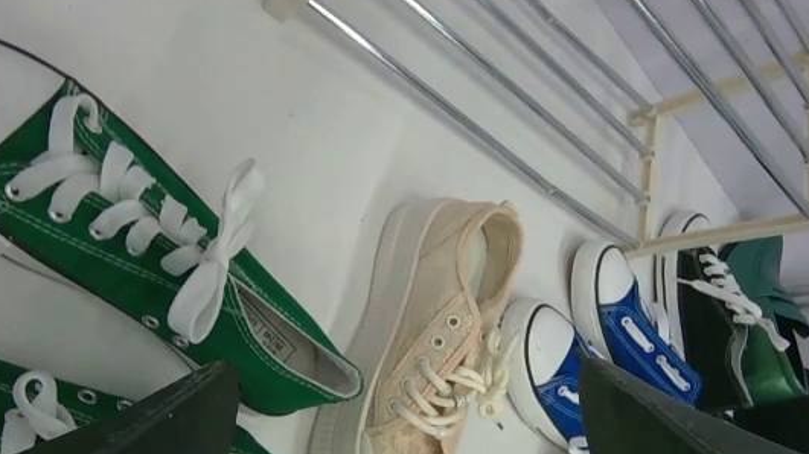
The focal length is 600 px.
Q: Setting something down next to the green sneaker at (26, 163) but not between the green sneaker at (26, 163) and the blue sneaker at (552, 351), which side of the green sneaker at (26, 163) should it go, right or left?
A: Left
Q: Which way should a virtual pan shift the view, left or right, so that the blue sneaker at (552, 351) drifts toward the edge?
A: Left
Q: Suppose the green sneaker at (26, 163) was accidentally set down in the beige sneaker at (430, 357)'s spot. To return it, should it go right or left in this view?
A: Left
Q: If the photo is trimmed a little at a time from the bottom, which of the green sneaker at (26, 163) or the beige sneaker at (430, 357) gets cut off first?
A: The beige sneaker
